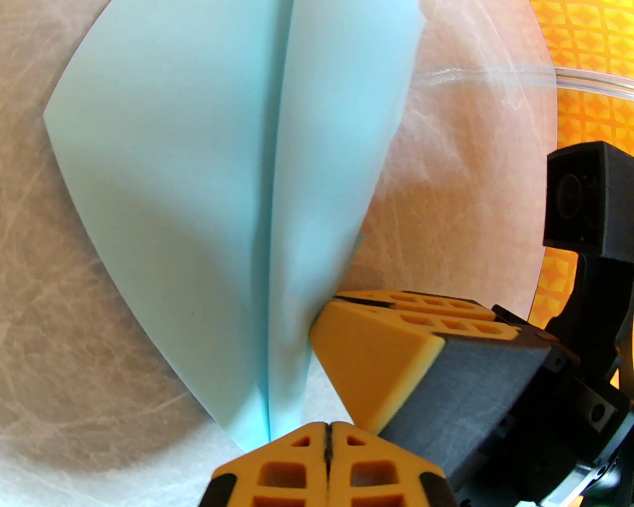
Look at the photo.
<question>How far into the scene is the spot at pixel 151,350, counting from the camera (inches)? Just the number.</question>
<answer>2.9</answer>
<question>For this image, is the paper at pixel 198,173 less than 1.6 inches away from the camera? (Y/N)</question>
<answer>N</answer>
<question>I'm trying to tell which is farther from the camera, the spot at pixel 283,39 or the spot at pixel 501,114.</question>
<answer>spot at pixel 501,114</answer>
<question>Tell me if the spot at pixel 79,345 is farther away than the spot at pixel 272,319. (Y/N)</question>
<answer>N</answer>
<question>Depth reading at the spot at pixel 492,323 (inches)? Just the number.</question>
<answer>3.7</answer>
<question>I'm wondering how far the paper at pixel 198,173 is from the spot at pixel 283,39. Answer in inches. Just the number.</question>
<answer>1.8</answer>
